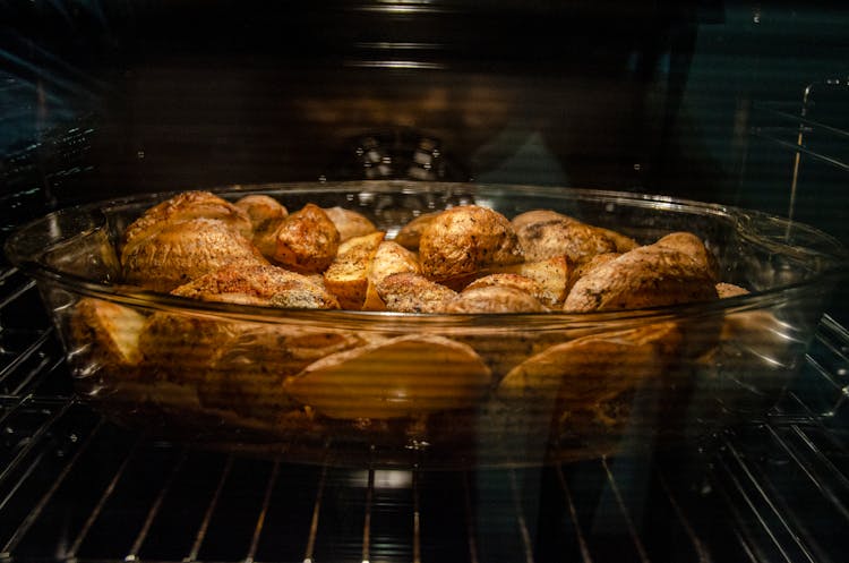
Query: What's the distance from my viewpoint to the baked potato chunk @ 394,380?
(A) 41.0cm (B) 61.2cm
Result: (A) 41.0cm
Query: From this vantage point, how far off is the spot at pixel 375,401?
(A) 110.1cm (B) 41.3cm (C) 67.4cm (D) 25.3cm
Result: (B) 41.3cm
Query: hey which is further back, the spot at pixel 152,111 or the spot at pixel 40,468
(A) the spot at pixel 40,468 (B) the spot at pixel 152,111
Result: (B) the spot at pixel 152,111
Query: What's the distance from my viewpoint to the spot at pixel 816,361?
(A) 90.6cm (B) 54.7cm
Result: (B) 54.7cm
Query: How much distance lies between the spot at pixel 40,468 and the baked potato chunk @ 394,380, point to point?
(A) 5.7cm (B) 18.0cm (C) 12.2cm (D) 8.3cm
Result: (B) 18.0cm
